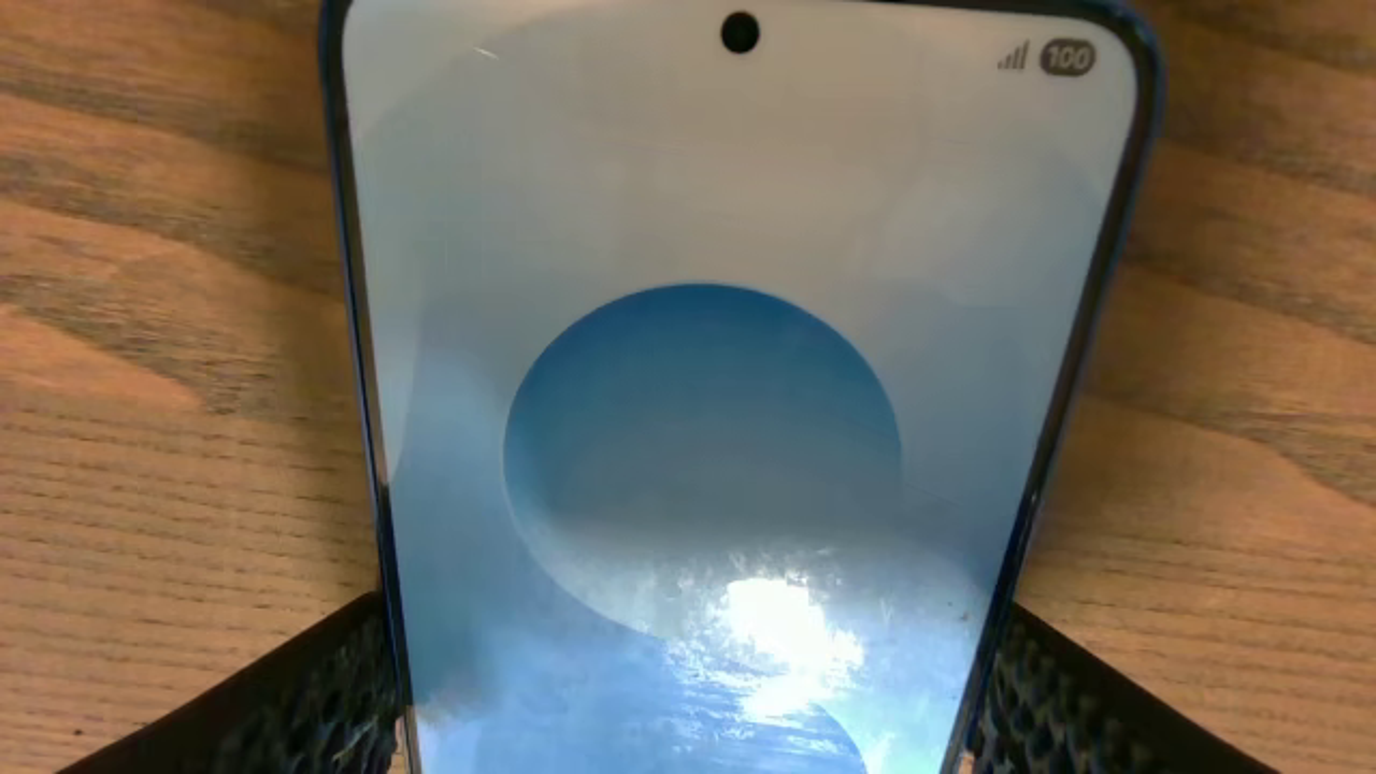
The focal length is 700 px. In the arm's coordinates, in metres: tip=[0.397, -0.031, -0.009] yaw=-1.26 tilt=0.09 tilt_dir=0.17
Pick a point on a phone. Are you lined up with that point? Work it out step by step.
Phone: at (734, 222)
Going straight down, the gripper lands at: (686, 634)
Gap right in the picture ≈ 0.004 m
Gap up in the picture ≈ 0.056 m
Picture right, in the arm's axes = (cos(yaw), sin(yaw)) = (cos(-1.26), sin(-1.26)) = (0.306, -0.952)
Picture up, in the arm's axes = (-sin(yaw), cos(yaw)) = (0.952, 0.306)
Move = gap right × picture right + gap up × picture up = 0.004 × (0.306, -0.952) + 0.056 × (0.952, 0.306) = (0.055, 0.013) m
Target = tip + move = (0.397, -0.031) + (0.055, 0.013) = (0.452, -0.018) m
Length of the move = √(0.055² + 0.013²) = 0.057 m
Lined up (within 0.02 m)? 0.057 ≥ 0.02, so no
